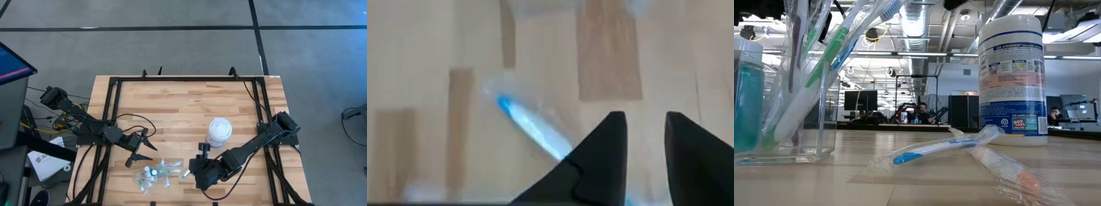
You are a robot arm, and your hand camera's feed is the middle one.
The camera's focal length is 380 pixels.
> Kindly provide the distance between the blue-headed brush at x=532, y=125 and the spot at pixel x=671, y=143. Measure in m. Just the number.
0.171
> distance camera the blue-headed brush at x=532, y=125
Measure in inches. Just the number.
10.2
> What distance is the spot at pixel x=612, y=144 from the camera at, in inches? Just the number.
3.2
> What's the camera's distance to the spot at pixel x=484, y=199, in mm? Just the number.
255
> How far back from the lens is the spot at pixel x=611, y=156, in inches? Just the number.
3.0
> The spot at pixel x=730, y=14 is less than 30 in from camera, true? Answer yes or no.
yes
